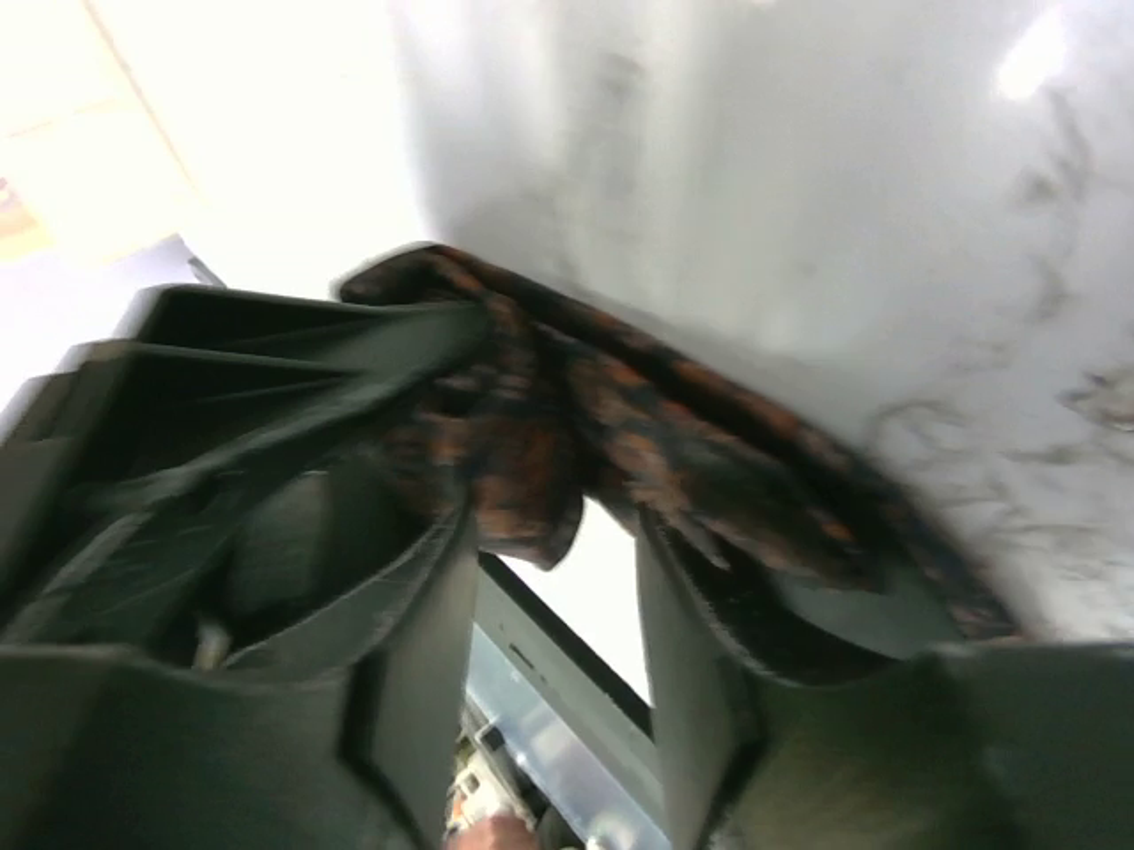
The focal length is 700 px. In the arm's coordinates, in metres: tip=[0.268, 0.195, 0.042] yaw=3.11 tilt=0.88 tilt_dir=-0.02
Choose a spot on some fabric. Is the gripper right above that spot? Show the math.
Fabric: pixel (576, 406)
Going straight down, the gripper lands at: (624, 474)
Offset right in the image ≈ -0.016 m
Offset up in the image ≈ 0.008 m
Image right, in the arm's axes = (cos(yaw), sin(yaw)) = (cos(3.11), sin(3.11)) = (-1.000, 0.032)
Image up, in the arm's axes = (-sin(yaw), cos(yaw)) = (-0.032, -1.000)
Move = offset right · image right + offset up · image up = -0.016 · (-1.000, 0.032) + 0.008 · (-0.032, -1.000) = (0.016, -0.009) m
Target = tip + move = (0.268, 0.195) + (0.016, -0.009) = (0.284, 0.186) m
Distance to move = √(0.016² + (-0.009)²) = 0.018 m
Lined up (within 0.02 m)? 0.018 < 0.02, so yes
